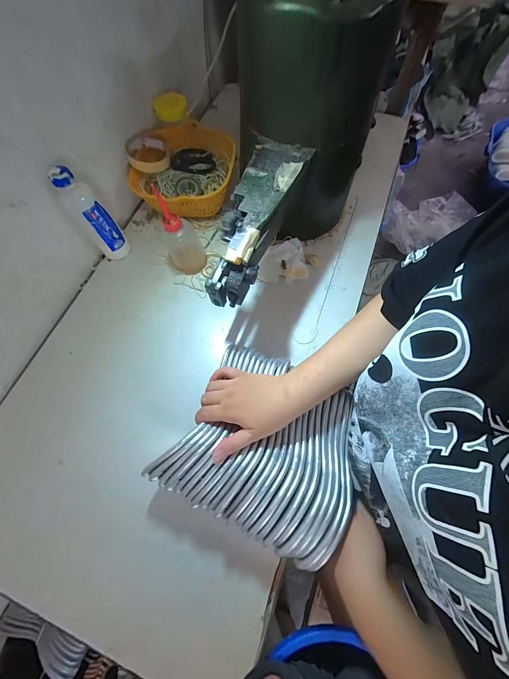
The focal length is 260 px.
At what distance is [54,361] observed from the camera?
1.494ft

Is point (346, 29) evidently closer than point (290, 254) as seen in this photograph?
Yes

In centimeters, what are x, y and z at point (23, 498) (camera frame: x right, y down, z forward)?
(-33.9, 23.4, 37.8)

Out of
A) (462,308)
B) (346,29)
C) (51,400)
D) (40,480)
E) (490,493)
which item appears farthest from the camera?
(51,400)

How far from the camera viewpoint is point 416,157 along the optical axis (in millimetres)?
1377

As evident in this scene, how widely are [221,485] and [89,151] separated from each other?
580 mm

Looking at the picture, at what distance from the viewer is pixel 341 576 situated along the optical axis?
0.293m

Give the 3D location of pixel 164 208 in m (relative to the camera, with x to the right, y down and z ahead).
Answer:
(-0.142, -0.206, 0.405)

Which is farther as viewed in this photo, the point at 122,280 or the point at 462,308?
the point at 122,280

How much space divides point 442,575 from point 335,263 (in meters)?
0.476

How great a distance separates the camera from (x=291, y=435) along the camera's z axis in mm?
361

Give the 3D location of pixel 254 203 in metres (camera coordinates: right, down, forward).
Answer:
(0.000, -0.182, 0.344)

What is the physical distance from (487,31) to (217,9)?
164.8 cm

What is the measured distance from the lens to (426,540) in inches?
7.56

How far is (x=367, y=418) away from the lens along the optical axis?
28.3 centimetres

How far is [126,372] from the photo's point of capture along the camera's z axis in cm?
46.0

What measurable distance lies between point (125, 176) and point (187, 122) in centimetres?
17.6

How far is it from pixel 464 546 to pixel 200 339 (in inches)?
16.49

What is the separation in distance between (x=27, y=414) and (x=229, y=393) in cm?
35.1

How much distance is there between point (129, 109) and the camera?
493 millimetres

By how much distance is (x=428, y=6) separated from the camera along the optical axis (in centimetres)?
51.4

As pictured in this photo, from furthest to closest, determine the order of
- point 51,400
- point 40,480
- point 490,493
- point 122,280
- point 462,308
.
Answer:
point 122,280 > point 51,400 > point 40,480 > point 462,308 > point 490,493

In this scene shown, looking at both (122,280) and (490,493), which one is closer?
(490,493)
